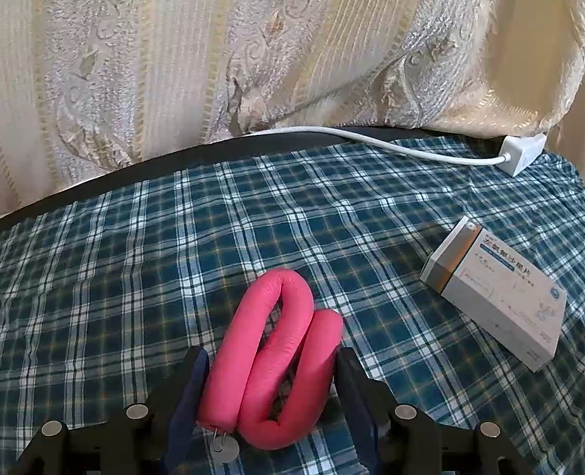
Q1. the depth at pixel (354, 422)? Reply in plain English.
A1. Seen from the camera, pixel (354, 422) lies at a depth of 8.3 centimetres.

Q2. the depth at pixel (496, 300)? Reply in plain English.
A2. Seen from the camera, pixel (496, 300) lies at a depth of 14.0 centimetres.

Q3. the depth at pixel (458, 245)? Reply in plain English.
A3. Seen from the camera, pixel (458, 245) lies at a depth of 17.0 centimetres.

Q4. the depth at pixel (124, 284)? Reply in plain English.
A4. Seen from the camera, pixel (124, 284) lies at a depth of 16.6 centimetres.

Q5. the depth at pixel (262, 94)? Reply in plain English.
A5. Seen from the camera, pixel (262, 94) lies at a depth of 27.5 centimetres.

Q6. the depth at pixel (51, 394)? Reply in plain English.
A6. Seen from the camera, pixel (51, 394) lies at a depth of 10.8 centimetres.

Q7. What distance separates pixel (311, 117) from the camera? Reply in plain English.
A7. In this image, the depth of pixel (311, 117) is roughly 31.5 centimetres.

